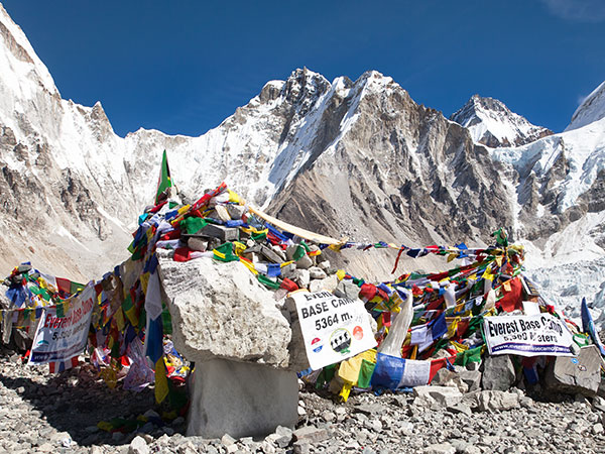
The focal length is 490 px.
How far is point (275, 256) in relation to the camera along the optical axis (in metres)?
6.83

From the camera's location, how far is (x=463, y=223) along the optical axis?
3132 inches

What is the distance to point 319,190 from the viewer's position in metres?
73.1

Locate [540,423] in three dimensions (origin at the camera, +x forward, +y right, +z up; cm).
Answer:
(638, 312, -256)

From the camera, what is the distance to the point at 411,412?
256 inches

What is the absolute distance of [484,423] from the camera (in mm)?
6223

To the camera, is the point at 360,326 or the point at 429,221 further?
the point at 429,221

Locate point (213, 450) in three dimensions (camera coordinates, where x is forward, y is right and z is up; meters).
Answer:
(5.09, -0.93, -2.33)

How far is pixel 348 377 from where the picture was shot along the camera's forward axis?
718 centimetres

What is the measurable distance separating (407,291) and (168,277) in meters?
4.57

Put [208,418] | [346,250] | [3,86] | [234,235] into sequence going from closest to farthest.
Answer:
[208,418], [234,235], [346,250], [3,86]

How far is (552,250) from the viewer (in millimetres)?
79688

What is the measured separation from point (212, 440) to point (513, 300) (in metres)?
6.78

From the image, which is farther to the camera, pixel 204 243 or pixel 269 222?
pixel 269 222

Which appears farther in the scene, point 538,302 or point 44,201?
point 44,201

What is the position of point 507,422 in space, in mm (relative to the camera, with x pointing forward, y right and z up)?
(6367, 2676, -2545)

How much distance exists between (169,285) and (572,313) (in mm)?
17579

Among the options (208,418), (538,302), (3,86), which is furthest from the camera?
(3,86)

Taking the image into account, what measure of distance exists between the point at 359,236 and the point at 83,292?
59.4 metres

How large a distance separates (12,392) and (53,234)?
209 ft

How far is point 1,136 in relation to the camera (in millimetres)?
69188

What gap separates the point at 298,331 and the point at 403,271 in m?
54.0

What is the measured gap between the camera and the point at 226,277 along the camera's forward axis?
5.56m
